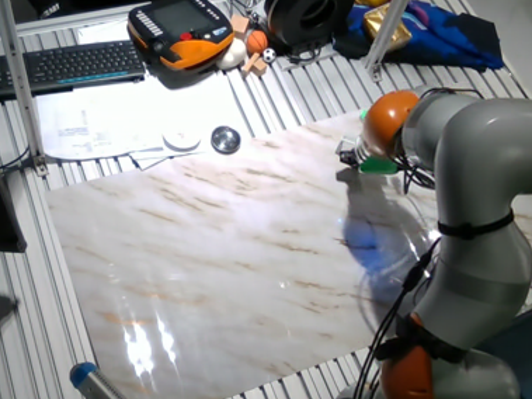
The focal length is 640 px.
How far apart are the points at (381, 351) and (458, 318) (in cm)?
14.5
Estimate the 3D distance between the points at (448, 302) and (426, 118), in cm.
31.1
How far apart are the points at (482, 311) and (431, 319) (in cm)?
7.3
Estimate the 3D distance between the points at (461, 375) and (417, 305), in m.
0.121
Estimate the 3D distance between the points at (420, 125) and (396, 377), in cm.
41.2
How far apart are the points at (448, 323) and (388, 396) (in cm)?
15.0
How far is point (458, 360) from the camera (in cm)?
94.8
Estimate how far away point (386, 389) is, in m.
0.992
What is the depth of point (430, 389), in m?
0.958
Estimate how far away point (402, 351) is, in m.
0.980
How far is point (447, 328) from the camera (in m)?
0.941
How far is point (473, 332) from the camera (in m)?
0.932
